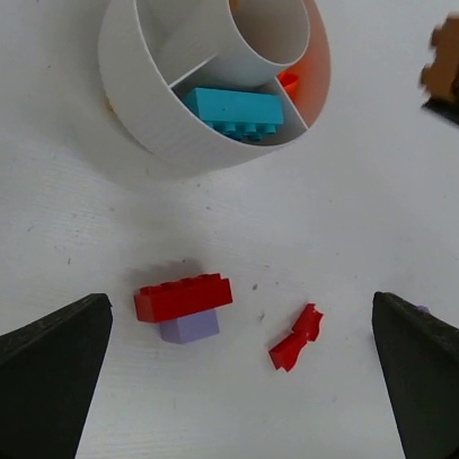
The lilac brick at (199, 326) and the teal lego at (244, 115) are 15cm apart.
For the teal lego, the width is 3cm.
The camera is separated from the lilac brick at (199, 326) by 31cm.
